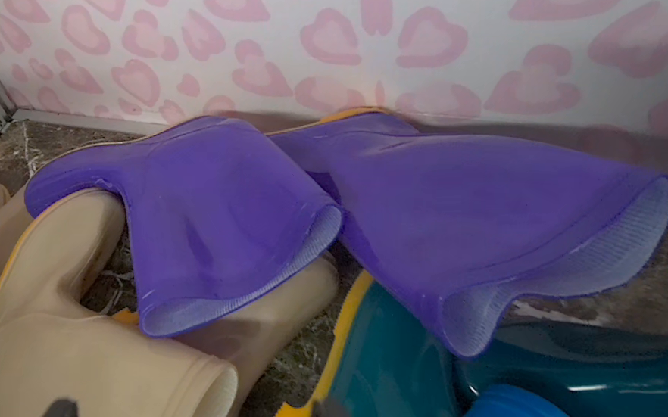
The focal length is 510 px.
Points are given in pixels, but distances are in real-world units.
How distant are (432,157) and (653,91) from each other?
19.8 centimetres

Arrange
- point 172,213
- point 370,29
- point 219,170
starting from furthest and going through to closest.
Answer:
point 370,29 > point 219,170 > point 172,213

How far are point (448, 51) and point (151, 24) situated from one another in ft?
1.020

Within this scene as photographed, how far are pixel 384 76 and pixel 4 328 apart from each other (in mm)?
414

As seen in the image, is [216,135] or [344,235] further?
[216,135]

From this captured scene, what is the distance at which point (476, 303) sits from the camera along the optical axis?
324 millimetres

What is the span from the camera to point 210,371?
1.063 feet

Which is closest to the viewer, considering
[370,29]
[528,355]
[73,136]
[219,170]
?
[528,355]

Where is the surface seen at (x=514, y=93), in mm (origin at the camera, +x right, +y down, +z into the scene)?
(154, -101, 516)

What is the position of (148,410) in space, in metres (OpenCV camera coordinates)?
(-0.117, 0.118, 0.317)

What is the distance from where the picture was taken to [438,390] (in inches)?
15.06

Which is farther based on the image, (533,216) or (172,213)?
(172,213)

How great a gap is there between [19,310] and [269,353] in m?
0.216

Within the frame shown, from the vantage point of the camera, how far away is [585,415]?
0.373m

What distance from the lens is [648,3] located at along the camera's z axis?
43.3 cm

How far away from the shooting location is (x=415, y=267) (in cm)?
34.7

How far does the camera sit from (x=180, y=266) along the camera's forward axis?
1.236ft

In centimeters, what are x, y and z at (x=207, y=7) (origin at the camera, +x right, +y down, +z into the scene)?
(-13.1, -19.7, 50.2)

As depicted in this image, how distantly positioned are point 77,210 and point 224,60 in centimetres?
22.5

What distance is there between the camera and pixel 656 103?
497mm

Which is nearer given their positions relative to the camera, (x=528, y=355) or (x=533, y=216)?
(x=533, y=216)

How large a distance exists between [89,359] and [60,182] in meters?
0.218

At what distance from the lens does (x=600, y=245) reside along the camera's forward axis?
0.346 metres
